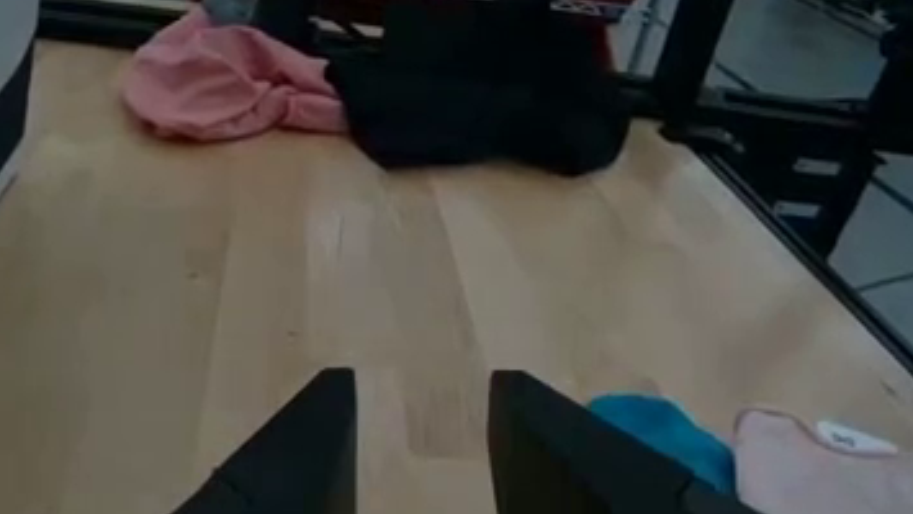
1. Tapping the pale pink garment at (x=222, y=86) on its left edge sends it which way, toward the centre or away from the centre of the image?
toward the centre
2. Which way does the pale pink garment at (x=222, y=86) travel if it's shoved outward, away from the photo's middle, left or right?
left
